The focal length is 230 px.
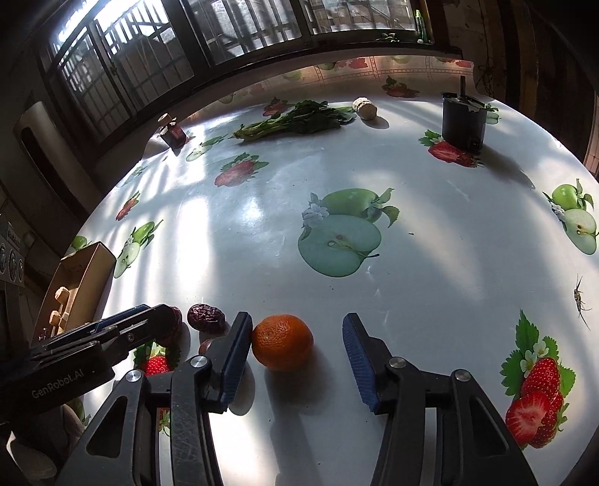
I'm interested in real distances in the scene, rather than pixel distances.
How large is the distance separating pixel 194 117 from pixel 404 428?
2.372 feet

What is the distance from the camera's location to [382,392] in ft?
0.210

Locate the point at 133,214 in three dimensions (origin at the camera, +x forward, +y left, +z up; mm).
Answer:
(317, 278, 76)

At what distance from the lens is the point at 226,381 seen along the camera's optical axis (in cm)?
7.1

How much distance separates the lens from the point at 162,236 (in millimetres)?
237

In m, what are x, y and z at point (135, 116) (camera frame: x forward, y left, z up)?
(1.106, 1.148, 1.015)

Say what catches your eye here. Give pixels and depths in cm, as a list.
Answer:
- mandarin (283, 341): 10.5 cm

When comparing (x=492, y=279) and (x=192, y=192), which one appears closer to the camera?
(x=492, y=279)

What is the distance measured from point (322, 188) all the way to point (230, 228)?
9.4 centimetres

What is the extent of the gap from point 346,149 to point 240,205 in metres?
0.137

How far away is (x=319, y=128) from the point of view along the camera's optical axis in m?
0.285

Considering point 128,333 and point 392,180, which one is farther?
point 392,180

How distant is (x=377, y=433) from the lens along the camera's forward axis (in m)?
0.085

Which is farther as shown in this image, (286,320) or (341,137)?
(341,137)

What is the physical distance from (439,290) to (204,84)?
1364mm

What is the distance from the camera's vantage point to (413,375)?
6.6 centimetres

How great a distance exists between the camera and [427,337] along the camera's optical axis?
107 mm

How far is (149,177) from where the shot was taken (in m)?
0.412
